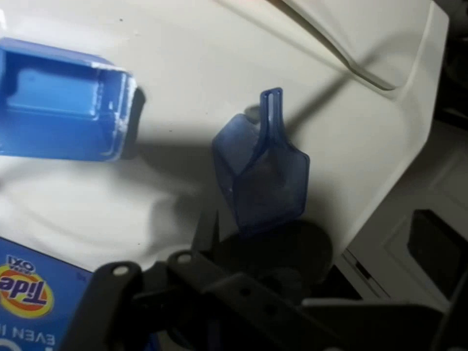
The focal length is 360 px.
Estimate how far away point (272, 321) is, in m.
0.080
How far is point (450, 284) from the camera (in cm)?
12.9
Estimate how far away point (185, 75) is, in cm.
27.4
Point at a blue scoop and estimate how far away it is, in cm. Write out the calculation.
Location: (51, 107)
Edges: (32, 157), (40, 44)
Span in pixels = √((40 − 32)² + (157 − 44)²) = 113 px
True span ≈ 6.7 cm
Depth = focal length × true span / span in pixels = 360 × 6.7 / 113 = 21.3 cm
